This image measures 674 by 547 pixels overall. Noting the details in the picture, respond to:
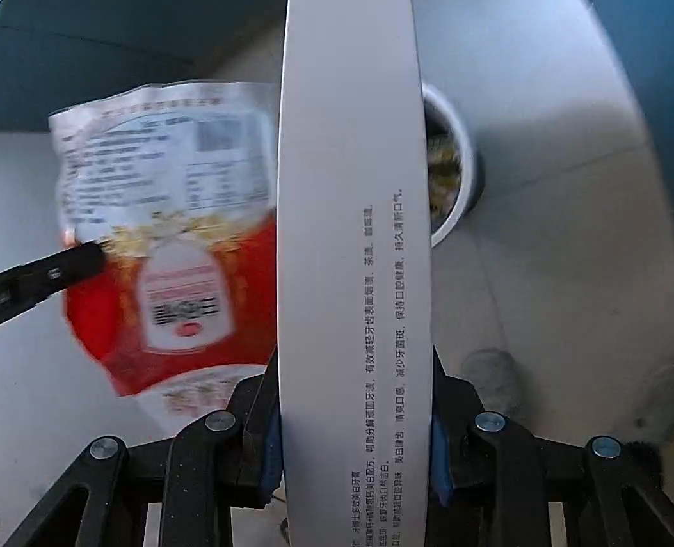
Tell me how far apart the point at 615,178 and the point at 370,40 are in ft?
2.083

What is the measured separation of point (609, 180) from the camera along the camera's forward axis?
53.4 cm

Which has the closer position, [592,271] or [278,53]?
[592,271]

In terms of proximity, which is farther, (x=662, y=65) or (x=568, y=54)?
(x=568, y=54)

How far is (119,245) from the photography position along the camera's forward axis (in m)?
0.183

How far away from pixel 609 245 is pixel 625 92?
265 millimetres

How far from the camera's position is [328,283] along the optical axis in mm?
89

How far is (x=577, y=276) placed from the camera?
0.594 metres

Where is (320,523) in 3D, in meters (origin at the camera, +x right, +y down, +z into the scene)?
(-0.005, 0.064, 0.089)

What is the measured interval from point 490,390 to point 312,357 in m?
0.659

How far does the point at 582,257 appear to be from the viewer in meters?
0.585

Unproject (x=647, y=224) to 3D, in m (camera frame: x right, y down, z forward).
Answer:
(0.511, -0.073, 0.510)

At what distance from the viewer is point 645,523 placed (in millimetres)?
46

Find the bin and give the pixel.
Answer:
(452, 169)

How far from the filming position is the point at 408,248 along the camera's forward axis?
8.8cm

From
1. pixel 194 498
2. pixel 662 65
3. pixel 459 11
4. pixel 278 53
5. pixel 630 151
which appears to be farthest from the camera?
pixel 278 53

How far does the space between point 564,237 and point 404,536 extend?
25.18 inches

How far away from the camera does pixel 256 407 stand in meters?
0.088
